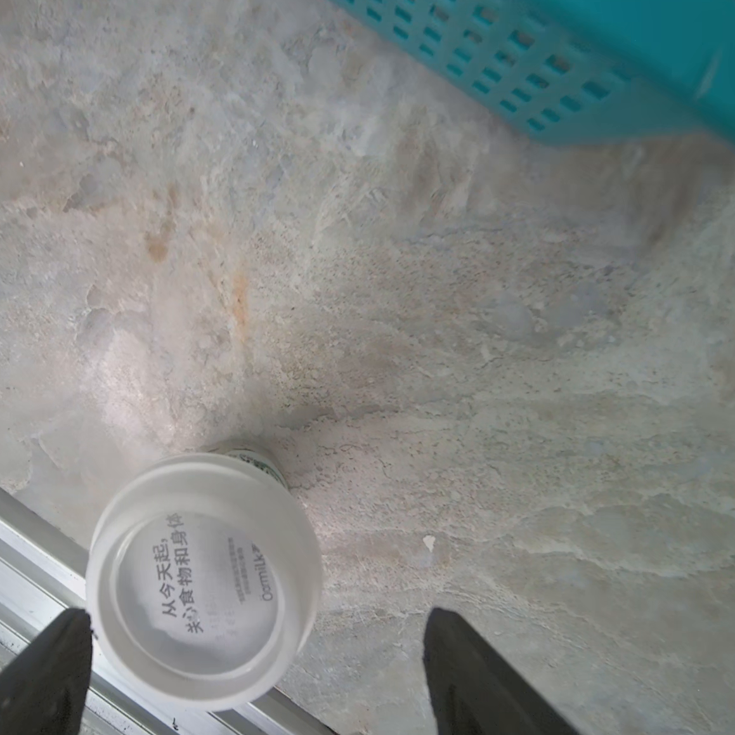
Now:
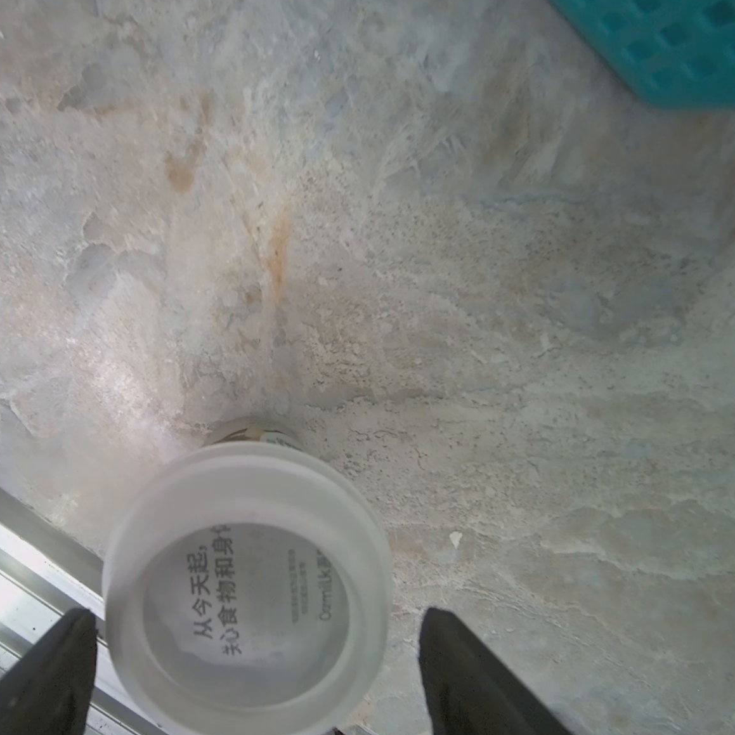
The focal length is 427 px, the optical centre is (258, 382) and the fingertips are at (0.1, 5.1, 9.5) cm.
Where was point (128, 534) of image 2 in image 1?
[99, 528]
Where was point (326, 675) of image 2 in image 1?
[259, 641]
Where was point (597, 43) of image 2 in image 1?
[483, 100]
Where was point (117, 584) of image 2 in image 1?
[92, 567]
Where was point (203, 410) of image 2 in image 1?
[191, 437]
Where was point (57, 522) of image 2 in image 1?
[79, 540]
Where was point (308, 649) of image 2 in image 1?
[256, 626]
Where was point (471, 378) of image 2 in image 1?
[421, 391]
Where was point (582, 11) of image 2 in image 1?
[459, 81]
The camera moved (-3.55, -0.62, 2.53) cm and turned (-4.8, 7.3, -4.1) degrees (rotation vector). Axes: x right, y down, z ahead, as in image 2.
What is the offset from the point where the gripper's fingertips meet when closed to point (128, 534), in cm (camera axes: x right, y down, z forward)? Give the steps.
Match in image 1: (99, 528)
Lens distortion: small
Corrected for the turn = (99, 528) rotated by (4.8, -7.3, 4.1) degrees = (29, 482)
Disparity in x = 29 - 128 = -99 px
Pixels from centre = 29 - 258 = -229 px
Depth = (focal length · move right - pixels from centre · move ahead) / disparity = (427 · (-3.55) - (-229) · 2.53) / (-99) = (-1515.85 - (-579.37)) / (-99) = -936.48 / (-99) = 9.5 cm
Right of the camera ≈ -2.9 cm
Down from the camera ≈ 3.2 cm
From the fingertips = (right, down, depth) - fingertips = (-2.9, 3.2, 9.5) - (0.1, 5.1, 9.5) = (-3.0, -1.9, 0.0) cm
Would the fingertips close on that exact spot? maybe
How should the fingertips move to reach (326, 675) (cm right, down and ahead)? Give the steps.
Match in image 1: (259, 641)
Lens distortion: small
Corrected for the turn = (259, 641) rotated by (4.8, -7.3, 4.1) degrees = (189, 594)
Disparity in x = 189 - 326 = -137 px
Pixels from centre = 189 - 258 = -69 px
Depth = (focal length · move right - pixels from centre · move ahead) / disparity = (427 · (-3.55) - (-69) · 2.53) / (-137) = (-1515.85 - (-174.57)) / (-137) = -1341.28 / (-137) = 9.8 cm
Right of the camera ≈ 1.6 cm
Down from the camera ≈ 6.3 cm
From the fingertips = (right, down, depth) - fingertips = (1.6, 6.3, 9.8) - (0.1, 5.1, 9.5) = (1.5, 1.2, 0.3) cm
Would the fingertips close on that exact spot? maybe
